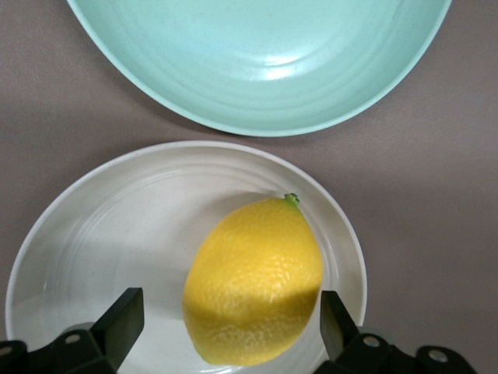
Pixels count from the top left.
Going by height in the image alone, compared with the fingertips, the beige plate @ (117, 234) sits higher.
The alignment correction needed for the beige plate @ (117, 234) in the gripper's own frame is 6.7 cm left and 3.6 cm up.
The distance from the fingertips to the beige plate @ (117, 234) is 7.7 cm.
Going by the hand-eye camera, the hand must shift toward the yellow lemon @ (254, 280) up.
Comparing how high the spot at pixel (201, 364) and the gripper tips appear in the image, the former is lower.
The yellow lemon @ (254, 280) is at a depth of 13.0 cm.
